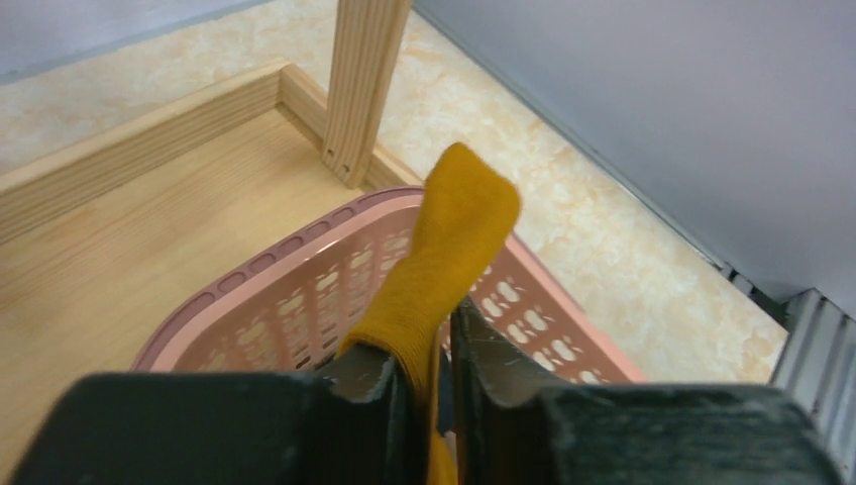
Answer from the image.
**Which edge of the photo, right or left, is the pink basket seen at x=265, y=320 farther from?**
Right.

**Between the pink basket seen at x=265, y=320 and the image centre, which has the larger pixel x-coordinate, the object or the centre?**
The centre.

